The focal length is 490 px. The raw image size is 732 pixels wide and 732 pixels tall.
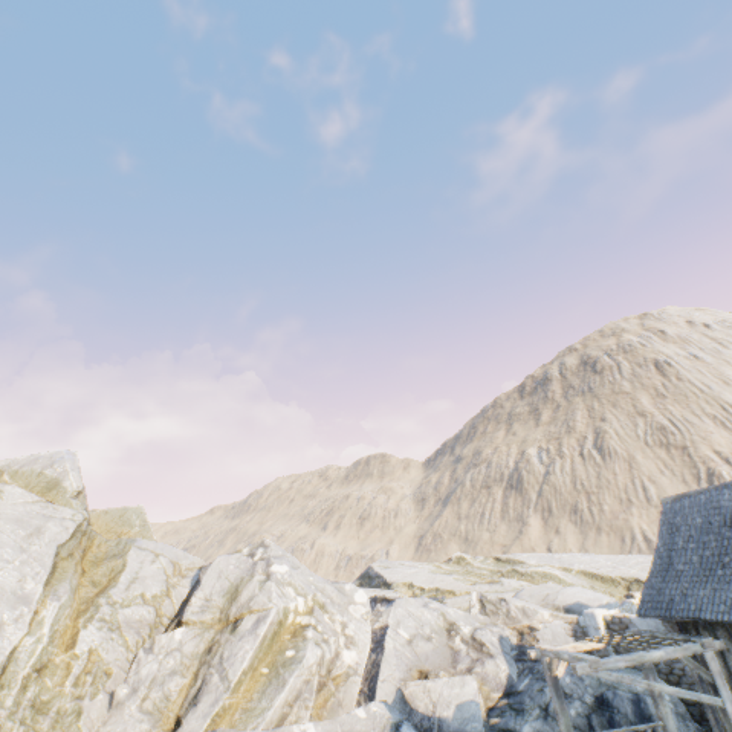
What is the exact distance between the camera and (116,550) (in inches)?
782

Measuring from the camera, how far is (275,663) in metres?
15.7

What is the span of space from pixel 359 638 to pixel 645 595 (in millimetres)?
9095

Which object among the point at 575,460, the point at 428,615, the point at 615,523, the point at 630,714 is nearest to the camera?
the point at 630,714

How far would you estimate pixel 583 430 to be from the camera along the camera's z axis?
82.1 m

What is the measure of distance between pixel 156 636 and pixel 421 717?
29.6 ft

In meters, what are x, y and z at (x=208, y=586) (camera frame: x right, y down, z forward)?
(-6.01, 8.28, 18.50)

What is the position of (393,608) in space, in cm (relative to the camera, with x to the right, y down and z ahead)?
(98, 945, 1965)

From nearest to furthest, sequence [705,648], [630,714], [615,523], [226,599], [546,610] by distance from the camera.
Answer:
[705,648]
[630,714]
[226,599]
[546,610]
[615,523]

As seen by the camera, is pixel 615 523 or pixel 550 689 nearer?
pixel 550 689

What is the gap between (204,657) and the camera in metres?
16.0

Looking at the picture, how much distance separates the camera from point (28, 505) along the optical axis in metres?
18.1

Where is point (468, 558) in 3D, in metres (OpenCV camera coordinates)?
(6.48, 12.42, 32.78)

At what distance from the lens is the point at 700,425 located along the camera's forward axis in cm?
7000

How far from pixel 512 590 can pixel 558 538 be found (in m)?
41.1

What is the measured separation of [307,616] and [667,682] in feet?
40.2

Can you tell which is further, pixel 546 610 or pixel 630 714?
pixel 546 610

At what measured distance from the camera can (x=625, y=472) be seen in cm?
6842

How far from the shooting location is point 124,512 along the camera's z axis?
25.7m

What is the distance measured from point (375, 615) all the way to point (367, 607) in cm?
126

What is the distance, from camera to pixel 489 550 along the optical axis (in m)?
69.3

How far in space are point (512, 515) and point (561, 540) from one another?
34.2 ft

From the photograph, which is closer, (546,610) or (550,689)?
(550,689)
